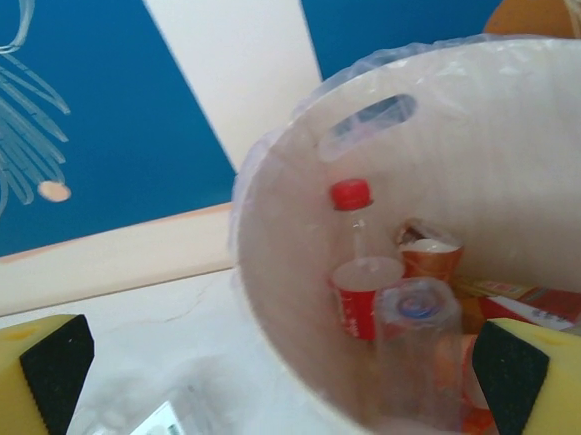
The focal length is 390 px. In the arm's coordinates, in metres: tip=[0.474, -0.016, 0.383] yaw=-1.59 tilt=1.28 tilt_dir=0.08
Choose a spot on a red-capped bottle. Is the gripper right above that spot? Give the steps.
Red-capped bottle: at (354, 250)
Going straight down, the gripper lands at: (340, 421)
Gap right in the picture ≈ 0.007 m
Gap up in the picture ≈ 0.157 m
Picture right, in the arm's axes = (cos(yaw), sin(yaw)) = (cos(-1.59), sin(-1.59)) = (-0.019, -1.000)
Picture up, in the arm's axes = (-sin(yaw), cos(yaw)) = (1.000, -0.019)
Move = gap right × picture right + gap up × picture up = 0.007 × (-0.019, -1.000) + 0.157 × (1.000, -0.019) = (0.157, -0.010) m
New position = tip + move = (0.474, -0.016) + (0.157, -0.010) = (0.631, -0.026) m
Length of the move = √(0.157² + (-0.010)²) = 0.157 m
Lined up (within 0.02 m)? 0.157 ≥ 0.02, so no
